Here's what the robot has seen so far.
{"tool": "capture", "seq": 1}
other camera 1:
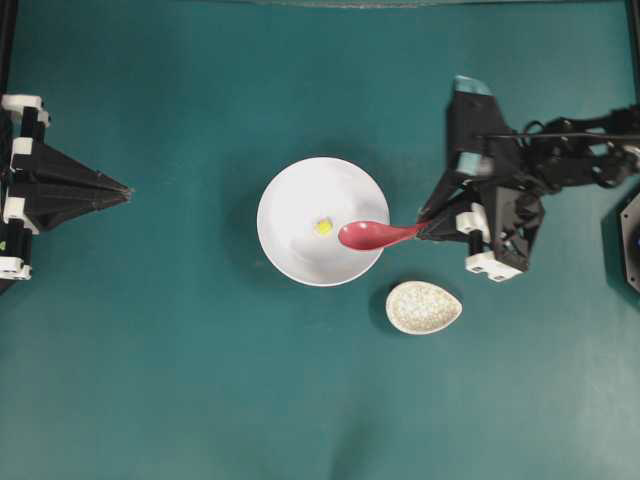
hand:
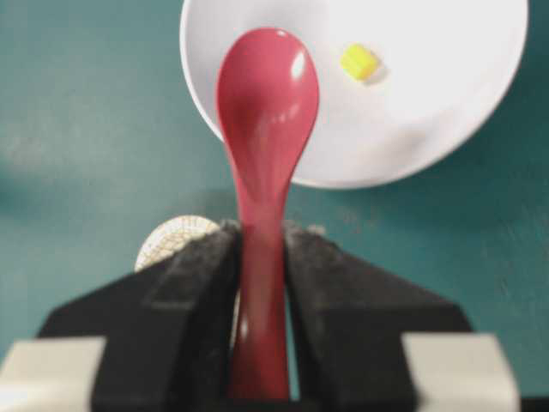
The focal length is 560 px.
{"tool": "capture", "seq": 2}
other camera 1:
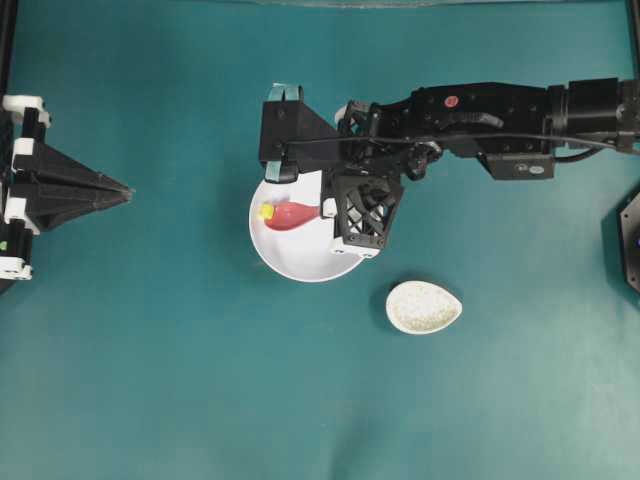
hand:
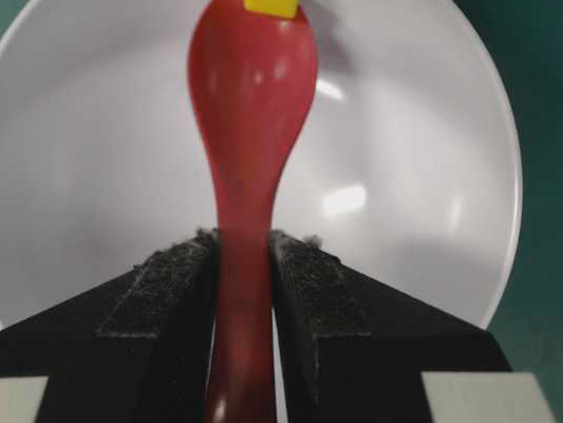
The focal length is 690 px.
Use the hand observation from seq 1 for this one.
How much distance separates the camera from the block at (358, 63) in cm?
27.7 centimeters

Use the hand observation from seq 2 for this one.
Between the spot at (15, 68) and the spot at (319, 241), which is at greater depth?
The spot at (319, 241)

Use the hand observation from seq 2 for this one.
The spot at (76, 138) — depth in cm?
21.2 centimeters

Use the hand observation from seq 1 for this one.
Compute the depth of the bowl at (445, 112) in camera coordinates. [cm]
25.8 centimeters

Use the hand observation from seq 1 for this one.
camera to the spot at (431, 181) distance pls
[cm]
28.7 centimeters

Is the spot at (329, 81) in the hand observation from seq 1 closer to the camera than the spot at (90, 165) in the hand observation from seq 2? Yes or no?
No

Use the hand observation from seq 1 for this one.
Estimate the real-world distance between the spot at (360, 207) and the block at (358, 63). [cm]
7.4 centimeters

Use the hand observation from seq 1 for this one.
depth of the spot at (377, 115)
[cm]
28.2 centimeters

